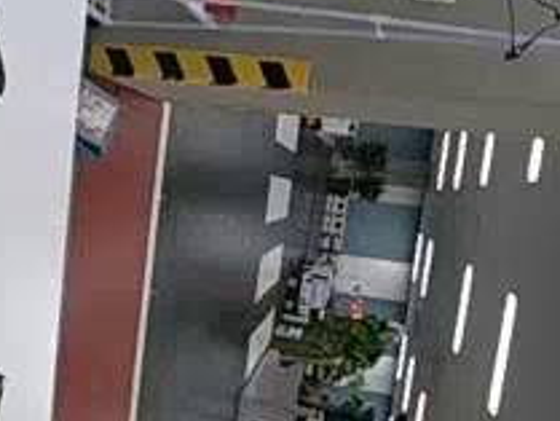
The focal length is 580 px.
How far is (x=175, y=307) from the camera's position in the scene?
3.675 metres

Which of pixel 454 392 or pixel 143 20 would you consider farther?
pixel 454 392

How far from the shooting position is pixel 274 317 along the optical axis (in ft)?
27.698

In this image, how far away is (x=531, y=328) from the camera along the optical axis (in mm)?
5341

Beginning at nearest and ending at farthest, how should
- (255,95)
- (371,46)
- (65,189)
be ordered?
(65,189) < (371,46) < (255,95)

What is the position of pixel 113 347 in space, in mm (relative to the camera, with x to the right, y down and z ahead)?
(-828, 679, 2801)

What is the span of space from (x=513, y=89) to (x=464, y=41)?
214 millimetres

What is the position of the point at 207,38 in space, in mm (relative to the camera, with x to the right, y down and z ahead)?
(-249, -579, 1971)

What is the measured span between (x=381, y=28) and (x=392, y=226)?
1068.9 cm

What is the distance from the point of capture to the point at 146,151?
2831mm

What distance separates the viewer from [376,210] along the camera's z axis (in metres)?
12.376

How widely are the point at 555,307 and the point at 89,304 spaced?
3.858m

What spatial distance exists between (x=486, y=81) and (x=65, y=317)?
1.808m

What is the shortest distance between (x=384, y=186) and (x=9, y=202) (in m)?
12.192

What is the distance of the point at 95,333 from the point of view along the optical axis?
2.604m

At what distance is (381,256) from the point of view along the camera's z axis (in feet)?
40.541

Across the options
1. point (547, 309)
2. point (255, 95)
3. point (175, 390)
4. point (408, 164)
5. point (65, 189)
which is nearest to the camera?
point (65, 189)

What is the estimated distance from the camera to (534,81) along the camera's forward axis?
1.842 meters

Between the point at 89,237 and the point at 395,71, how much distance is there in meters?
1.418

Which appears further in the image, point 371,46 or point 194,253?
point 194,253

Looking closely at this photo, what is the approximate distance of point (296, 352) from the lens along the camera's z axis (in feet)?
27.892

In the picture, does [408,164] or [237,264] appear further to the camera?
[408,164]

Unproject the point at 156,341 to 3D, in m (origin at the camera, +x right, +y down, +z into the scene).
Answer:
(-0.735, 0.780, 3.369)
